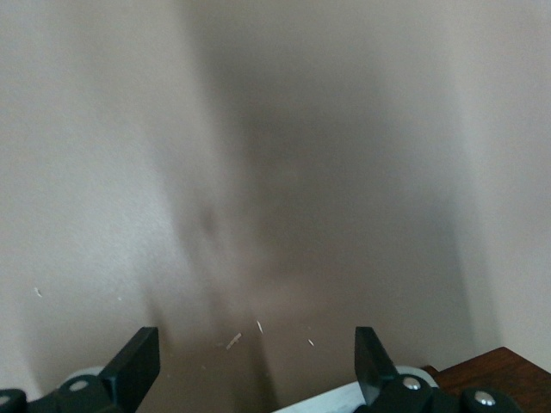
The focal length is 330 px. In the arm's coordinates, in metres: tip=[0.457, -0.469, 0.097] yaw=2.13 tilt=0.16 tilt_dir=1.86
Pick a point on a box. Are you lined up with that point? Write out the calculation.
Box: pixel (504, 372)
Going straight down, the gripper lands at: (245, 271)
Offset right in the image ≈ 0.171 m
Offset up in the image ≈ -0.061 m
Image right, in the arm's axes = (cos(yaw), sin(yaw)) = (cos(2.13), sin(2.13)) = (-0.531, 0.848)
Image up, in the arm's axes = (-sin(yaw), cos(yaw)) = (-0.848, -0.531)
Move = offset right × image right + offset up × image up = 0.171 × (-0.531, 0.848) + (-0.061) × (-0.848, -0.531) = (-0.039, 0.177) m
Target = tip + move = (0.457, -0.469) + (-0.039, 0.177) = (0.418, -0.292) m
Distance to move = √((-0.039)² + 0.177²) = 0.181 m
Lined up (within 0.02 m)? 0.181 ≥ 0.02, so no
